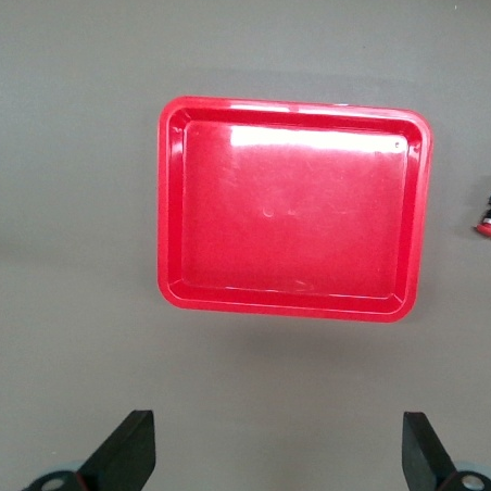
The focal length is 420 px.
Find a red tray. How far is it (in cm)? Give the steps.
Pixel: (292, 203)
Opposite edges: (159, 199), (422, 217)
Span in pixels = sqrt((422 - 159)^2 + (217 - 199)^2) = 264 px
Actual span ≈ 32.5 cm
Distance from the camera = focal length * actual span / span in pixels = 420 * 32.5 / 264 = 51.7 cm
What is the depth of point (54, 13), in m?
0.509
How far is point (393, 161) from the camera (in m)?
0.533
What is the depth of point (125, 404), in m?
0.604
